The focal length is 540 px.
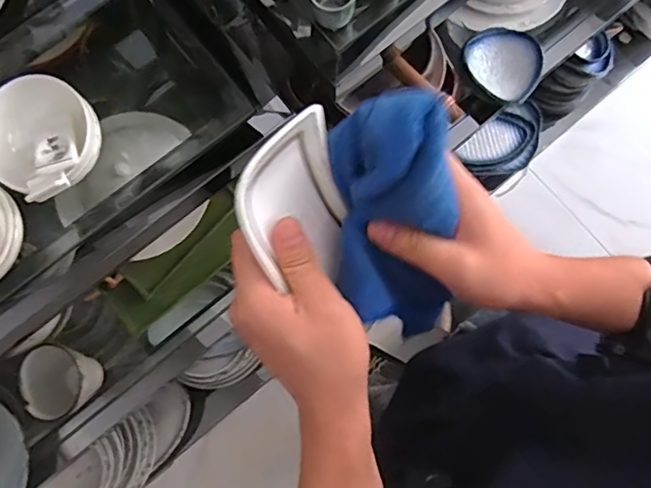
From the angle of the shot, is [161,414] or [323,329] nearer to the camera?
[323,329]

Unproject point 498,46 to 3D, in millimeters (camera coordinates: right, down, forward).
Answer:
(302, -346, 926)

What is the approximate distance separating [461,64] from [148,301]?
2.120 ft

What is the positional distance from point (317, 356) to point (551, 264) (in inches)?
6.59

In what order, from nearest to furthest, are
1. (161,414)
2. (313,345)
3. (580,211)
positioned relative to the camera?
(313,345)
(161,414)
(580,211)

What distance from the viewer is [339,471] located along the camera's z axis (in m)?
0.330

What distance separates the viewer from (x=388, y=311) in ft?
1.155

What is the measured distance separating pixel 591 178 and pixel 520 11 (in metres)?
0.760

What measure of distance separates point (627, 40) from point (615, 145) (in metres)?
0.402

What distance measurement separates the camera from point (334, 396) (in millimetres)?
320

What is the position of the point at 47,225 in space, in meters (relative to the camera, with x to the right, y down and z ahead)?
(-0.311, -0.022, 0.616)

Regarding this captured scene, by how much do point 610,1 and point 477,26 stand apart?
1.229 feet

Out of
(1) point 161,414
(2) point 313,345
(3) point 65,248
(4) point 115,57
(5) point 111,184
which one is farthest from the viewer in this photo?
(1) point 161,414

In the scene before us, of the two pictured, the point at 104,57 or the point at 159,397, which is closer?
the point at 104,57

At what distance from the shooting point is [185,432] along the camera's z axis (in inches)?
50.67

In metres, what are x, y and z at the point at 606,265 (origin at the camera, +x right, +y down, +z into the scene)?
(0.187, 0.014, 0.362)

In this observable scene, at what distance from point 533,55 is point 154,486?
4.649 feet

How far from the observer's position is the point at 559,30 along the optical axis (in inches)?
50.03

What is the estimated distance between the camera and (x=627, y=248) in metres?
1.522

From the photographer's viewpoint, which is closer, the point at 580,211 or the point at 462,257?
the point at 462,257

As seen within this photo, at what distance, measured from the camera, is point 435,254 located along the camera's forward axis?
338 mm

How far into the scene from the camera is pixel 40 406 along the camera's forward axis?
80.2 cm

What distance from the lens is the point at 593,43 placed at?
1.254m
